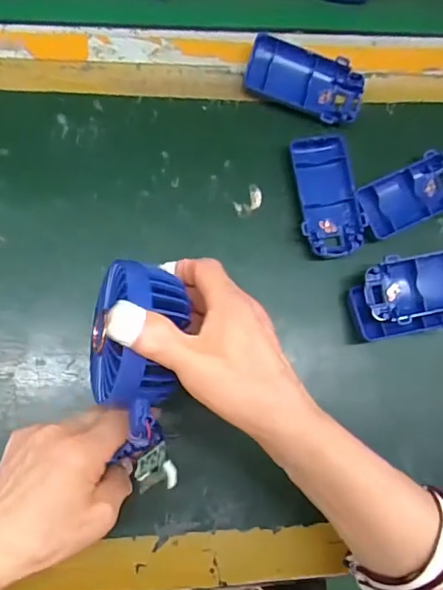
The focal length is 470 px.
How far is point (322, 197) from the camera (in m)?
0.364
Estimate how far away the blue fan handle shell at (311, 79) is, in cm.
37.7
